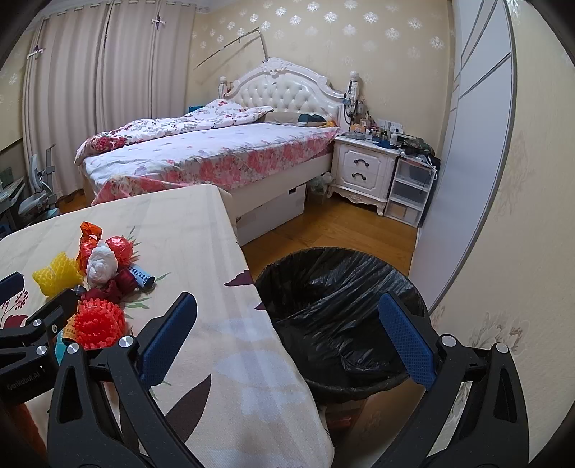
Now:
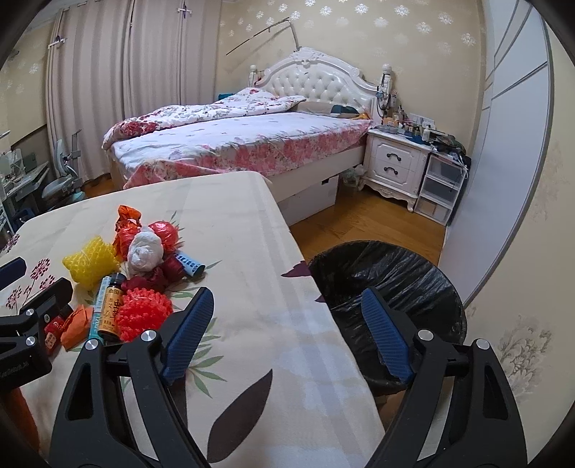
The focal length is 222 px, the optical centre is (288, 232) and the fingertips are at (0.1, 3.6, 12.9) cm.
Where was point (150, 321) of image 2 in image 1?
[100, 327]
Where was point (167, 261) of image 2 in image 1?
[120, 274]
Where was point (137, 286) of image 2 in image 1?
[92, 296]
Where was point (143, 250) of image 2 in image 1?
[99, 263]
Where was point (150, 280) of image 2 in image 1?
[106, 291]
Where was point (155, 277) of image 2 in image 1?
[110, 288]
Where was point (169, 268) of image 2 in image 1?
[122, 280]
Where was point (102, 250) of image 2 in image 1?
[67, 264]
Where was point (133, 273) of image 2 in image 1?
[92, 285]
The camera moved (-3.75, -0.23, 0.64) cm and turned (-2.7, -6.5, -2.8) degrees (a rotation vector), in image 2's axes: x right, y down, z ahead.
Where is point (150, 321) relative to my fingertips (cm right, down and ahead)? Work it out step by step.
Match in image 1: (100, 327)
Lens distortion: too large to triangulate
Estimated depth: about 12.6 cm
Right of the camera: about -9.8 cm
Down from the camera: about 6.3 cm
From the fingertips = (right, down, depth) - fingertips = (-9.8, 6.3, 12.6) - (0.1, 3.6, 12.9) = (-9.9, 2.7, -0.3) cm
Between the fingers? no
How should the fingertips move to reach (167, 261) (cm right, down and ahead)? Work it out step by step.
Match in image 1: (120, 274)
Lens distortion: too large to triangulate
Estimated depth: about 20.3 cm
Right of the camera: about -12.4 cm
Down from the camera: about 3.0 cm
From the fingertips = (right, down, depth) - fingertips = (-12.4, 3.0, 20.3) - (0.1, 3.6, 12.9) = (-12.5, -0.6, 7.4) cm
Between the fingers? no
